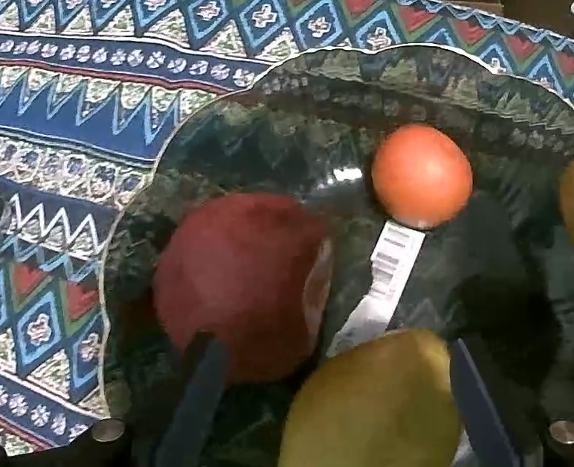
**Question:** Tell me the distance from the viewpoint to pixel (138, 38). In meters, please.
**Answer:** 0.254 m

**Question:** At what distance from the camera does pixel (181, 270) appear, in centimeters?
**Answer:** 15.2 cm

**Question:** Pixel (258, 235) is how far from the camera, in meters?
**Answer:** 0.158 m

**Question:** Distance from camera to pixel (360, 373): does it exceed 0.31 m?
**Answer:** no

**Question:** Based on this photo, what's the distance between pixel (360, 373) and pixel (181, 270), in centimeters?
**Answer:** 7.0 cm

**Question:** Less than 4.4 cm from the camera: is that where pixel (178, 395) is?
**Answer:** no

